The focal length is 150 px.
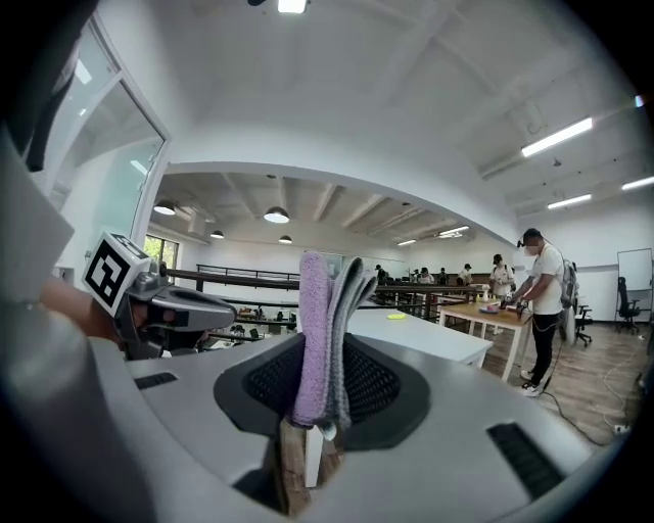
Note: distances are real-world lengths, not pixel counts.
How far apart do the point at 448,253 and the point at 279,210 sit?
6.08 metres

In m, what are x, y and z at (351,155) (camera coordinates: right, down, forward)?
(0.293, -1.266, 1.677)

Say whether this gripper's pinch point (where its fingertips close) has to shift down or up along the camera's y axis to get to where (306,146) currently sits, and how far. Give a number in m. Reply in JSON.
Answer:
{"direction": "up", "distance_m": 1.363}

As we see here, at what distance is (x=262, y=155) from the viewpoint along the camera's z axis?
1437 mm

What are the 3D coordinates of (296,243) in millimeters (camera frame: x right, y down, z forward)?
(-1308, -677, 6620)

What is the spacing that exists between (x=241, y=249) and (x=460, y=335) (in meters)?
7.09

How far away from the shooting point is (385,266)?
7.07 m

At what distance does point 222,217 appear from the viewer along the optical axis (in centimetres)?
609.2

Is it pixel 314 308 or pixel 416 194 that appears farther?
pixel 416 194

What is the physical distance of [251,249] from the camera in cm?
625.5

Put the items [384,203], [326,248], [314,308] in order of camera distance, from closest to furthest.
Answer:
[314,308] < [384,203] < [326,248]

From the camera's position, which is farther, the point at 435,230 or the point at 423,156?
the point at 435,230

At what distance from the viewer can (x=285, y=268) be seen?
6.52 metres

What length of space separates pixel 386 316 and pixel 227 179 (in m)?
4.89

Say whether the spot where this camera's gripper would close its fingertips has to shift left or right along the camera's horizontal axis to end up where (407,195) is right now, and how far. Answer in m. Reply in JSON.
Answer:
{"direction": "right", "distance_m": 1.074}

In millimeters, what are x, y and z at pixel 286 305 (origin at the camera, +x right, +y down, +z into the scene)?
(-395, 458, 1454)

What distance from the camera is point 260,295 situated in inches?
256.37

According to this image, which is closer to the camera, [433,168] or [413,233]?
[433,168]

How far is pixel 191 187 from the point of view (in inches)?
148.19

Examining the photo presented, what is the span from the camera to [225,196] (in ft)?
15.24

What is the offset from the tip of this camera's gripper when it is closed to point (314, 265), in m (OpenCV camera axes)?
(-0.003, -0.048, 0.014)

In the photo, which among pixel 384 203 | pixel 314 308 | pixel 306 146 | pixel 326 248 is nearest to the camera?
pixel 314 308

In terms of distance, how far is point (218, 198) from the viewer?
15.418 feet

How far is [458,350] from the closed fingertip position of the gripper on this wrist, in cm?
89.6

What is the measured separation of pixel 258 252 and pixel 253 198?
228.2 cm

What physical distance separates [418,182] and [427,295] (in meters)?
1.59

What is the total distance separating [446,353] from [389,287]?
3.759 feet
